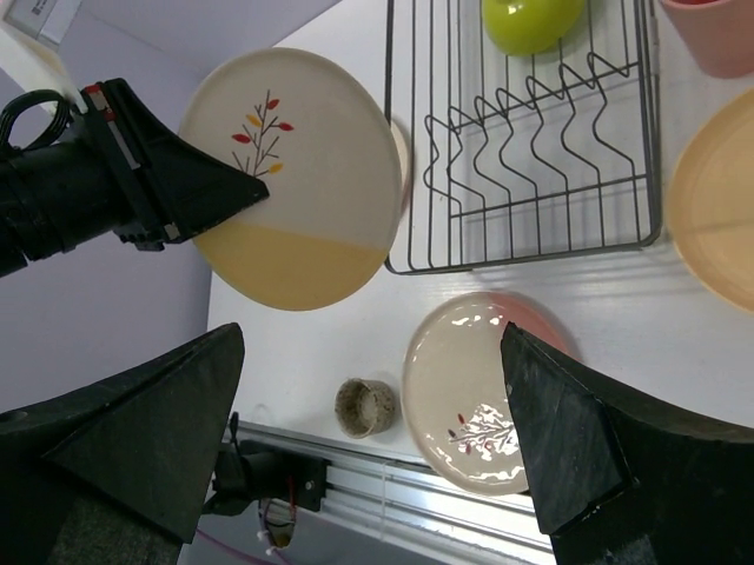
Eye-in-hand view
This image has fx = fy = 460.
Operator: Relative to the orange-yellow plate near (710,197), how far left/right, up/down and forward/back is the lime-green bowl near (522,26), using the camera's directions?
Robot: 0.131 meters left, 0.189 meters up, 0.086 meters forward
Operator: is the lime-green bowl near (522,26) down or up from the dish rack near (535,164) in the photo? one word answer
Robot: up
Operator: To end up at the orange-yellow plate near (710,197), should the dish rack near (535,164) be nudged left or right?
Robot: right
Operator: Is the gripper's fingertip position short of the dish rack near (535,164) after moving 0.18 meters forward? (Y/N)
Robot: Y
